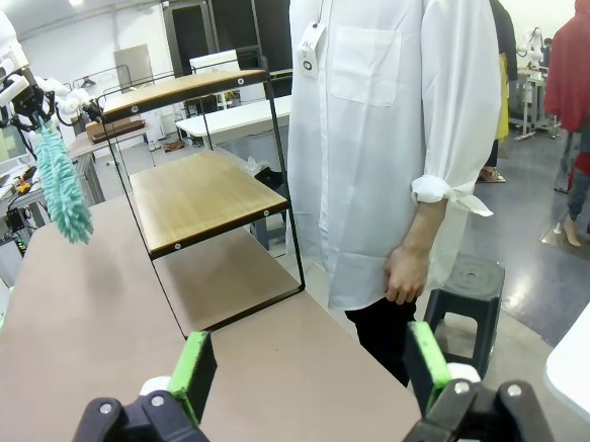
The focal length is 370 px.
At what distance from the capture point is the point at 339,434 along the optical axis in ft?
1.141

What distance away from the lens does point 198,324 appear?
54.1 cm

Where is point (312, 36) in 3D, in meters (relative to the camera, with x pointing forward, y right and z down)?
(0.644, 0.033, -0.358)

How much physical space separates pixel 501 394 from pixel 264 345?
0.435 meters

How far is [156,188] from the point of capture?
0.646m

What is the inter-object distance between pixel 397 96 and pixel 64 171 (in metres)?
0.602

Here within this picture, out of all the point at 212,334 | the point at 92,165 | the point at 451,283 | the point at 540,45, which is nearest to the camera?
the point at 212,334

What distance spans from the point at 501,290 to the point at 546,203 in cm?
161.5

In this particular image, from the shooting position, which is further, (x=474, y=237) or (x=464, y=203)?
(x=474, y=237)

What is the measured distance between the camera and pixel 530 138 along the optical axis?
11.610ft

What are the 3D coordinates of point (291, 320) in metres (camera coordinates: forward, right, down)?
(0.528, -0.005, 0.148)

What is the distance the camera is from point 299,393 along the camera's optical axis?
1.330ft

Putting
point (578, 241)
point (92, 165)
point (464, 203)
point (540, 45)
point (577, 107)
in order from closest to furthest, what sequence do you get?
point (464, 203), point (577, 107), point (578, 241), point (92, 165), point (540, 45)

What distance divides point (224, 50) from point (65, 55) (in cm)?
304.0

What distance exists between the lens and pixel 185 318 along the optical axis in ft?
1.832

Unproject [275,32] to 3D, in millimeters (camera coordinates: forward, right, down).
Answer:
(6991, -404, -3986)

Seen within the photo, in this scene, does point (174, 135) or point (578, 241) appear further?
point (174, 135)

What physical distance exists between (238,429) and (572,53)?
2.105m

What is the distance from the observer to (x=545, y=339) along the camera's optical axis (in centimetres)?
124.4

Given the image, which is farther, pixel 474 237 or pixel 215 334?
pixel 474 237

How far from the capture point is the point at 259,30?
22.172 ft

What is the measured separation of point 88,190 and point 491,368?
252.9 centimetres

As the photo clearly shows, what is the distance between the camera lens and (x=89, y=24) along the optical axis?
467.3cm
